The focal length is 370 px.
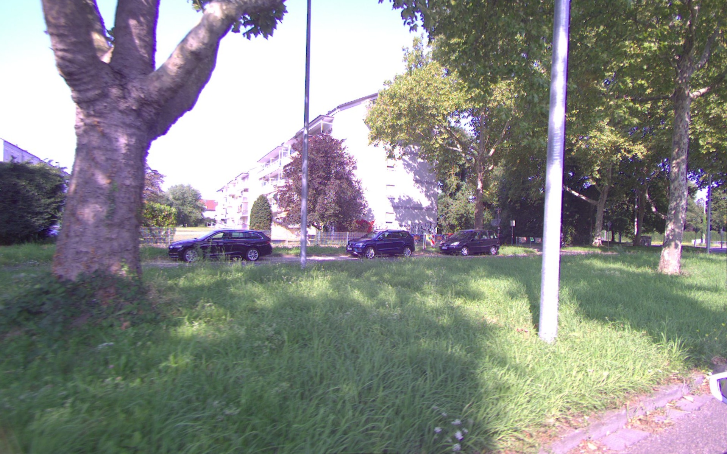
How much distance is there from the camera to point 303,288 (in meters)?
6.76

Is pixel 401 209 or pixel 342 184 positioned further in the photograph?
pixel 401 209

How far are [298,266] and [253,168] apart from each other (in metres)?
70.4

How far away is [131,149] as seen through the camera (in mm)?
4226

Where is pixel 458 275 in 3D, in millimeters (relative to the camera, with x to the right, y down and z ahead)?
(2064, 996, 8328)

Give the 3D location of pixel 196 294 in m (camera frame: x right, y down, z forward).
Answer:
(-2.68, 0.98, 5.88)

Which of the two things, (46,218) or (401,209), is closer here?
(46,218)

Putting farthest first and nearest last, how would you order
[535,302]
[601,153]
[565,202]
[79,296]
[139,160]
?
[565,202]
[601,153]
[535,302]
[139,160]
[79,296]

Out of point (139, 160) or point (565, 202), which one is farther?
point (565, 202)

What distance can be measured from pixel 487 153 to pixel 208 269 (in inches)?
984

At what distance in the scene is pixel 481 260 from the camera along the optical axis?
11803 mm

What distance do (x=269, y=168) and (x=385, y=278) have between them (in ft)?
159

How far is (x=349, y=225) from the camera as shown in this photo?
102 ft

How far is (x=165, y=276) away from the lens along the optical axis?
25.9 feet

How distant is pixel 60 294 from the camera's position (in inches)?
151

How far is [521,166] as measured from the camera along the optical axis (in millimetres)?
41807

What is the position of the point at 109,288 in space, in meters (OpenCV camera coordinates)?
(-2.77, 0.61, 4.02)

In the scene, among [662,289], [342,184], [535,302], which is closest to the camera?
[535,302]

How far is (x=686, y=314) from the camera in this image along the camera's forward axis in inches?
212

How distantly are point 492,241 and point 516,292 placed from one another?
2098cm

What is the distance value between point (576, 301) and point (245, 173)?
78043mm

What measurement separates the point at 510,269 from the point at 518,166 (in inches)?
1308

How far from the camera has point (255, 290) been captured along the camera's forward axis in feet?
20.5
